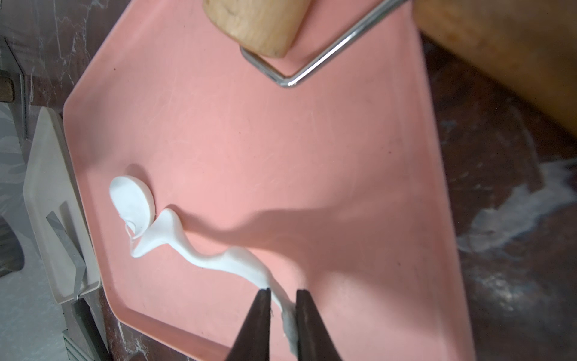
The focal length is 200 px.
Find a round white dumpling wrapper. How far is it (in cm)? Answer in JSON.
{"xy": [132, 202], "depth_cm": 19.6}
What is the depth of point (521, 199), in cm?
7.2
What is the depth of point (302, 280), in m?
0.121
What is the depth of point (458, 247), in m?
0.083
